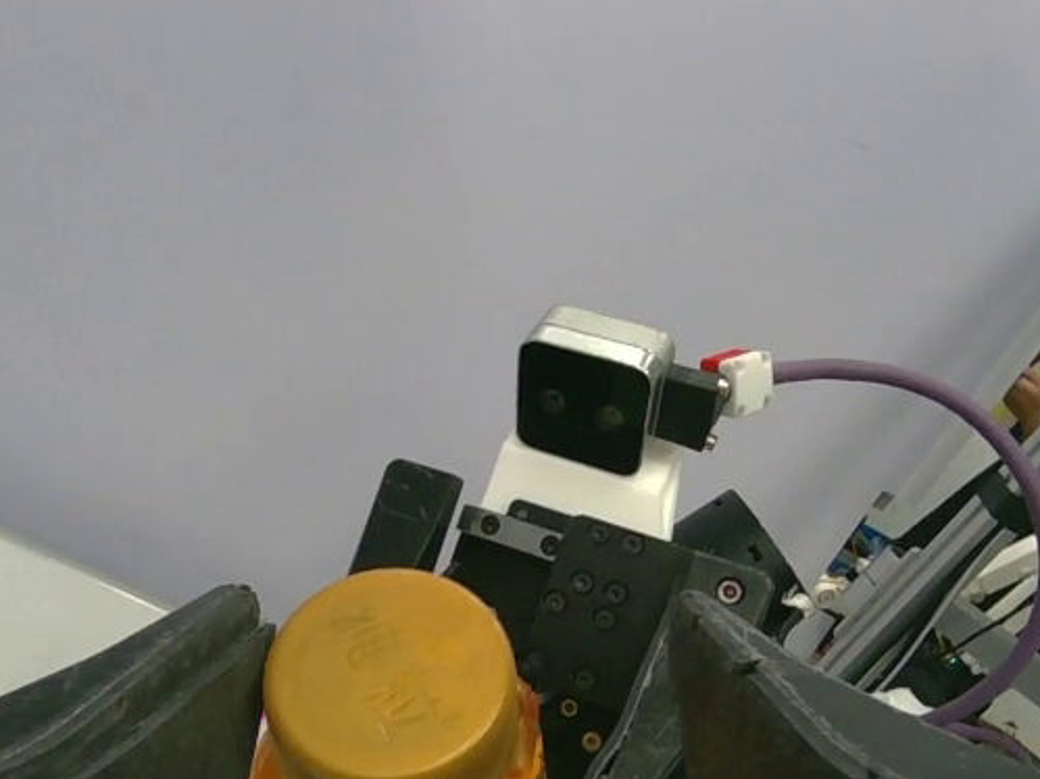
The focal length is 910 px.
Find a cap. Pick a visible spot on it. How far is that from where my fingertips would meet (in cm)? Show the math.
Where the fingertips would meet: at (462, 605), depth ≈ 14.9 cm
Cap: at (390, 667), depth ≈ 13.6 cm
Forward = object depth - fingertip depth = 13.6 - 14.9 = -1.3 cm
Right of the fingertips ≈ -1.0 cm
Down from the fingertips ≈ 0.8 cm
Straight-line distance = sqrt(forward^2 + right^2 + down^2) = sqrt((-1.3)^2 + (-1.0)^2 + 0.8^2) = 1.8 cm
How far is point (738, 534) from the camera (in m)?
0.32
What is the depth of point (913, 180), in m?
0.65
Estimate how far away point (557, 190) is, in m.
0.64
